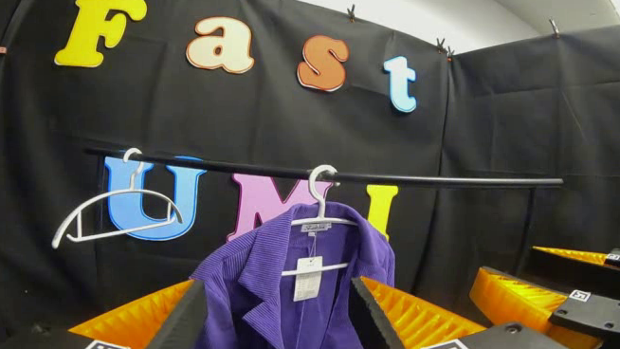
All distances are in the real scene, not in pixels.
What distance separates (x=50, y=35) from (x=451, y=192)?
1.76 metres

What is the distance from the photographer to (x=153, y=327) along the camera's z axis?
0.09m

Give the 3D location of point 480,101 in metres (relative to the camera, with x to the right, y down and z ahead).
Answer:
(0.766, -0.343, 1.158)

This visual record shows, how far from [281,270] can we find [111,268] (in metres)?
0.74

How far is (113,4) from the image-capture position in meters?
0.73

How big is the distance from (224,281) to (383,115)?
0.99m

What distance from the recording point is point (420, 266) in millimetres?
1272

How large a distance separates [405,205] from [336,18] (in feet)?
3.06

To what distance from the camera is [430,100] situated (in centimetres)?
128.6

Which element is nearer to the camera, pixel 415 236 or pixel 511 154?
pixel 511 154

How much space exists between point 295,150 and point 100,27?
0.86m

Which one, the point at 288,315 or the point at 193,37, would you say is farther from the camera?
the point at 193,37

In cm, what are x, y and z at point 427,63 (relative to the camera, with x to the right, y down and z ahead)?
(58.3, -59.1, 130.0)

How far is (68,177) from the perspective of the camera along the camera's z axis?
72.0 cm

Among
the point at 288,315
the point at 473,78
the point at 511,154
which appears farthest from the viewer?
the point at 473,78

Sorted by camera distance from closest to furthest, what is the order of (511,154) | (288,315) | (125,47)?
1. (288,315)
2. (125,47)
3. (511,154)

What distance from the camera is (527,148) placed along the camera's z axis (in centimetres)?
90.9

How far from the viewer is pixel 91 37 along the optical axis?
2.341 ft

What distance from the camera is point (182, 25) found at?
857mm

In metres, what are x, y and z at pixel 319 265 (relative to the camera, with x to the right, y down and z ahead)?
(0.019, 0.174, 0.492)

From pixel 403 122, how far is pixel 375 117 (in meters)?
0.14

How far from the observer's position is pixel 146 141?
82.2 cm

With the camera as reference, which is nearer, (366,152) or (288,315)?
(288,315)
